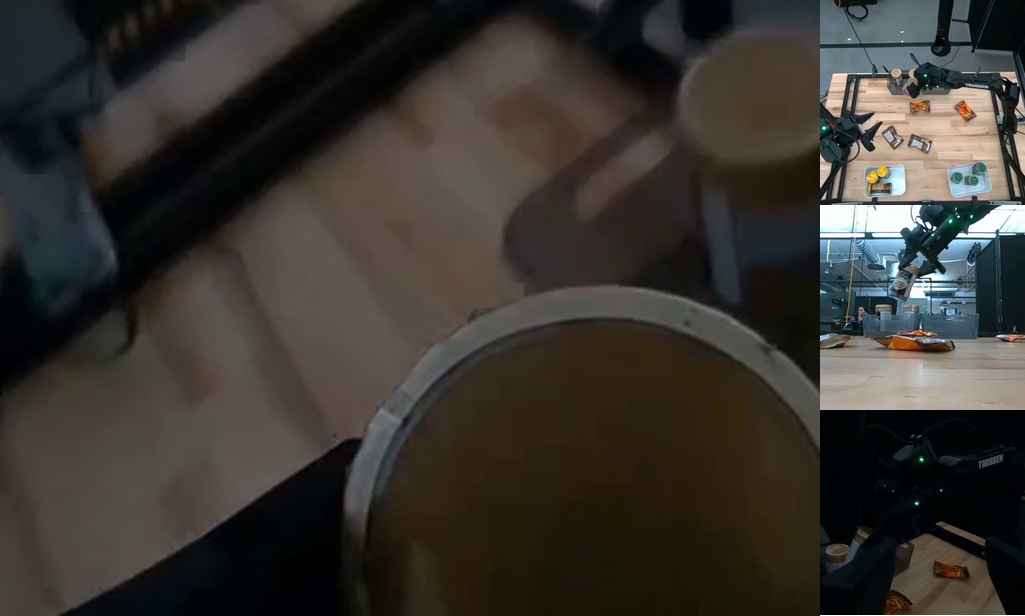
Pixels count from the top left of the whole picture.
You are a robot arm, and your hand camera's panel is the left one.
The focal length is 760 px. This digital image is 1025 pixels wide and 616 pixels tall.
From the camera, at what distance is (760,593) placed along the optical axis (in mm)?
73

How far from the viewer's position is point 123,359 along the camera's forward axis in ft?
1.514

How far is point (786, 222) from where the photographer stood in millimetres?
243

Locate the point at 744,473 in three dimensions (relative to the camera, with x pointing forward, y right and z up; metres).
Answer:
(0.075, 0.035, -0.017)

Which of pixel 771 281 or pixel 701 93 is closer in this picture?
pixel 701 93

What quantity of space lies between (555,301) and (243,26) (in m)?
0.567

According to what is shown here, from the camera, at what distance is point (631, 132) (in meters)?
0.397

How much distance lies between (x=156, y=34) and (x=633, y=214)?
2.266m

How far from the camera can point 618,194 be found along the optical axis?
37.7cm

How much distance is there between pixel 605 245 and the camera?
36.1 centimetres

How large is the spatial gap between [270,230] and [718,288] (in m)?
0.265

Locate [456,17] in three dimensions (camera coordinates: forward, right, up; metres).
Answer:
(0.489, 0.031, 0.182)

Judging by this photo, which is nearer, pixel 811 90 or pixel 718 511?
pixel 718 511

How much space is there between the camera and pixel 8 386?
487 millimetres

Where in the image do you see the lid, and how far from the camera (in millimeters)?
(607, 525), 78 millimeters

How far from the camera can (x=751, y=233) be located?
254 mm

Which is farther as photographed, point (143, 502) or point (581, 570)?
point (143, 502)

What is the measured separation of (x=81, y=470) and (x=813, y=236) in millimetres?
375
